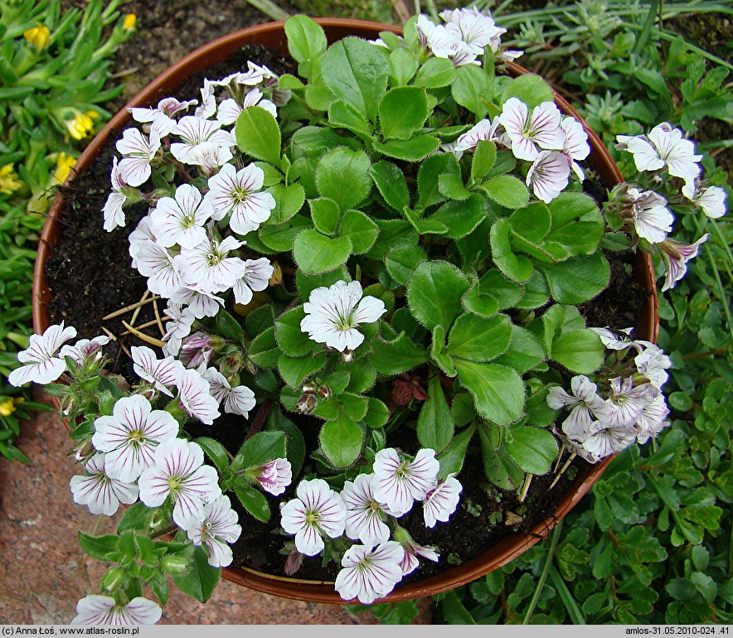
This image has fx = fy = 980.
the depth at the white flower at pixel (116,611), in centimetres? 19.9 centimetres
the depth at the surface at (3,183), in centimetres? 29.0 centimetres
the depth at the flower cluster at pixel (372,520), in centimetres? 21.5 centimetres
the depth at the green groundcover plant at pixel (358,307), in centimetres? 21.4 centimetres
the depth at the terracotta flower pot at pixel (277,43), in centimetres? 27.5 centimetres
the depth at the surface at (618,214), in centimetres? 23.2 centimetres
